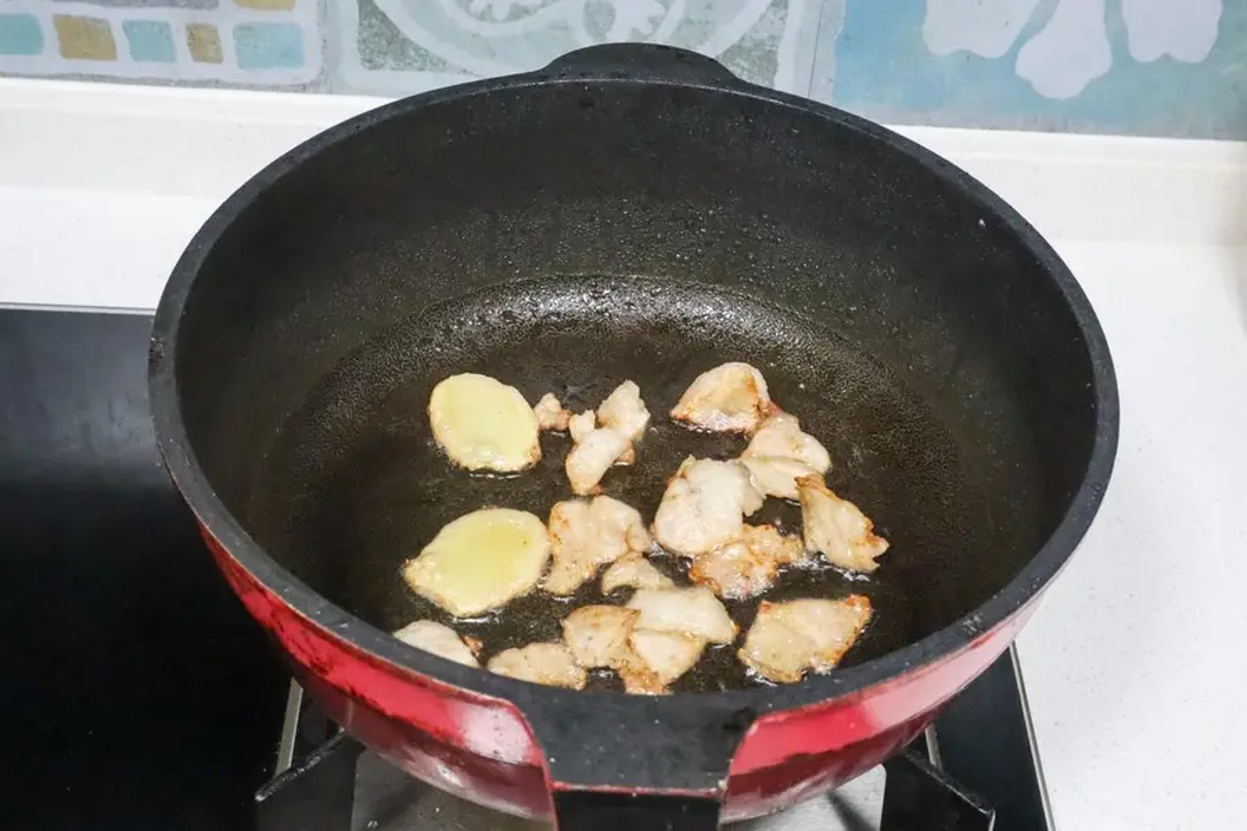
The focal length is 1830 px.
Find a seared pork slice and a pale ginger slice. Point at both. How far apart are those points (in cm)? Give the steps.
Seared pork slice: pixel (802, 636), depth ≈ 59.4 cm
Pale ginger slice: pixel (481, 561), depth ≈ 61.6 cm
Difference in the image plane ≈ 10.8 cm
Depth difference = 61.6 - 59.4 = 2.2 cm
Straight-line distance = √(difference in the image plane² + depth difference²) = √(10.8² + 2.2²) = 11.0 cm
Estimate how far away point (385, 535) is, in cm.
63.4
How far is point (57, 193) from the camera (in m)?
0.802
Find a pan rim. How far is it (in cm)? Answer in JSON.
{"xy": [543, 694], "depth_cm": 46.6}
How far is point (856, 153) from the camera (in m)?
0.660
